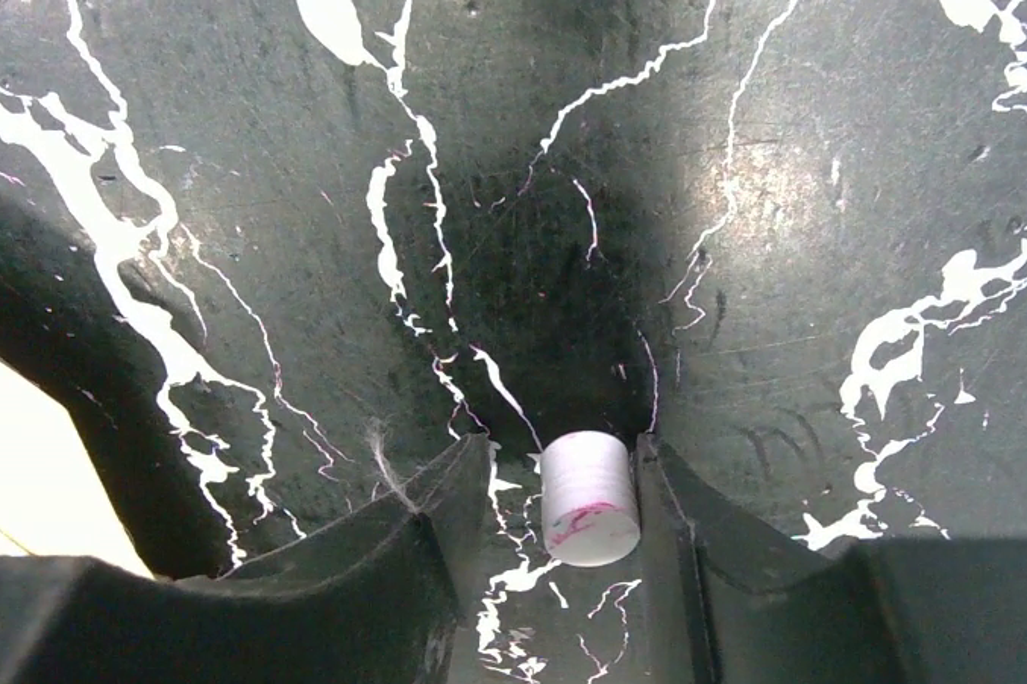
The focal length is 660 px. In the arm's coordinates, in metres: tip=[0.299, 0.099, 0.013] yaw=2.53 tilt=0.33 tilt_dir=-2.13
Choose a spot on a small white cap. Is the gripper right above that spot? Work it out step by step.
Small white cap: at (589, 496)
Where the gripper would land: (558, 448)
Error right in the image: about 0.007 m
Error up in the image: about 0.002 m
Image right, in the arm's axes = (cos(yaw), sin(yaw)) = (cos(2.53), sin(2.53)) = (-0.819, 0.574)
Image up, in the arm's axes = (-sin(yaw), cos(yaw)) = (-0.574, -0.819)
Move = error right * image right + error up * image up = 0.007 * (-0.819, 0.574) + 0.002 * (-0.574, -0.819) = (-0.007, 0.002) m
Target = tip + move = (0.299, 0.099) + (-0.007, 0.002) = (0.292, 0.101) m
Length of the move = sqrt((-0.007)^2 + 0.002^2) = 0.007 m
Lined up (within 0.02 m)? 0.007 < 0.02, so yes
